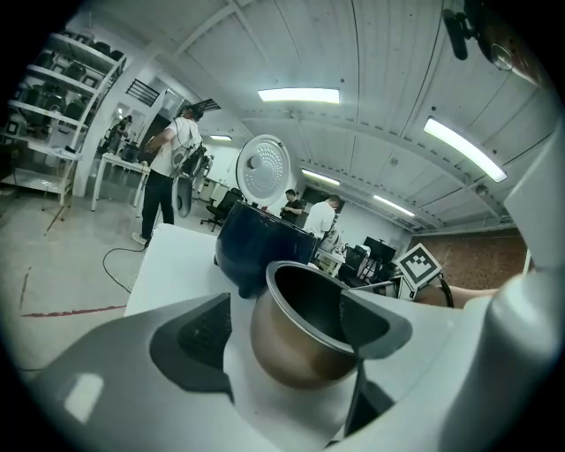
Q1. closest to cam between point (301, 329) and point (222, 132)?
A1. Point (301, 329).

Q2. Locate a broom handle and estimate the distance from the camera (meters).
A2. Not found.

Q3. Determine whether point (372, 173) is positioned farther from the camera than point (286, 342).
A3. Yes.

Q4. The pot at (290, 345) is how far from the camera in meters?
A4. Approximately 0.129 m.

